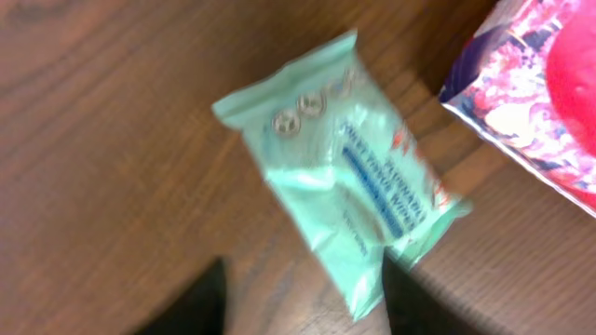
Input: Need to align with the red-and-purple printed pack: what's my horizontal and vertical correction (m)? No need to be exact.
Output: 0.09 to the right, 0.05 up
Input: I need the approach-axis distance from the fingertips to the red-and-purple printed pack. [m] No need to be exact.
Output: 0.05
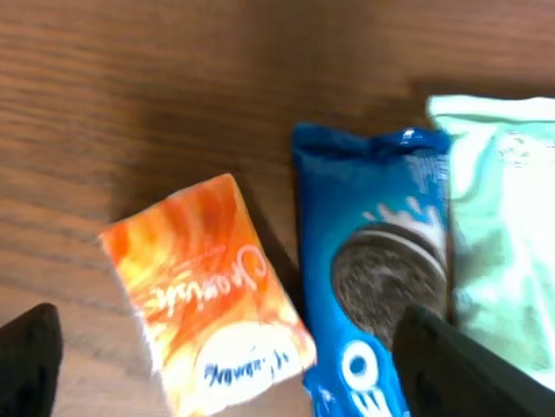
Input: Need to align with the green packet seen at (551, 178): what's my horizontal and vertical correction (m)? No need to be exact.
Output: 0.11 to the right, 0.00 up
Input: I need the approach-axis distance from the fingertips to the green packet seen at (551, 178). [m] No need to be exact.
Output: 0.06
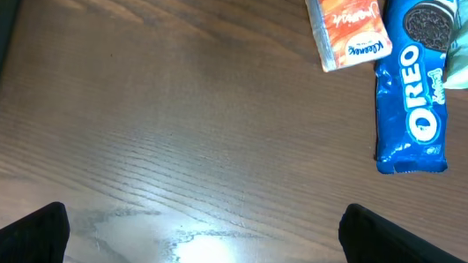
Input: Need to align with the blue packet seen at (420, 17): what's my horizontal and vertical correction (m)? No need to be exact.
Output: 0.19 to the right, 0.04 up
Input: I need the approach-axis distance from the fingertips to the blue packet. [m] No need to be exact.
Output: 0.19
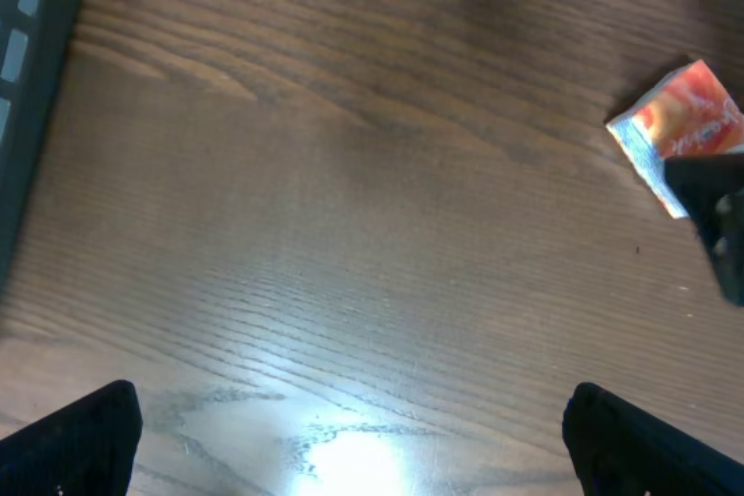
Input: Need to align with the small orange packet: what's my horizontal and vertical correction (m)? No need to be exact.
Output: 0.19 to the right, 0.03 up
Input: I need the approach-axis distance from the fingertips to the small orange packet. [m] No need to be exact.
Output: 0.19
